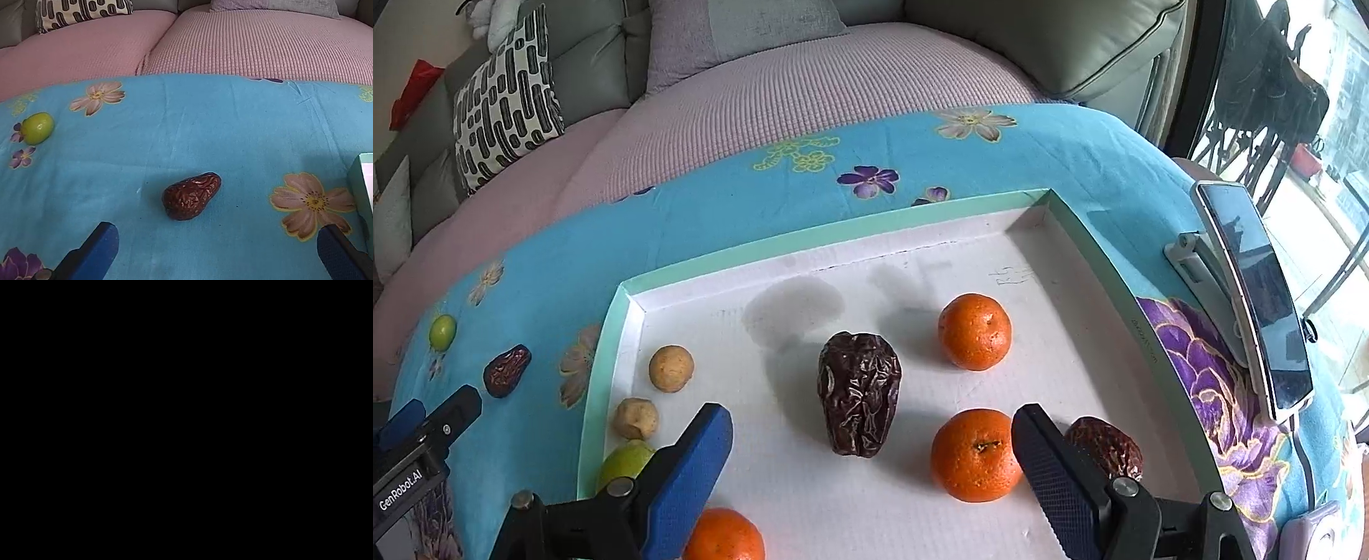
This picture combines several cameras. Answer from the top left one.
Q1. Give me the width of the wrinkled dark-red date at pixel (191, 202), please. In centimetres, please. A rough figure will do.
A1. That'd be about 3 cm.

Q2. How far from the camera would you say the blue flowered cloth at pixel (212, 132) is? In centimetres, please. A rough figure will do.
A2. Somewhere near 26 cm.

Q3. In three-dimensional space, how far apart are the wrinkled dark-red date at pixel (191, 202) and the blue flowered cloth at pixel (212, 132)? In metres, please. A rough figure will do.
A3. 0.10 m or so.

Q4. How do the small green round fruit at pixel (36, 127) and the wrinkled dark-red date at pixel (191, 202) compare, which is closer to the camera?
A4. The wrinkled dark-red date sits closer.

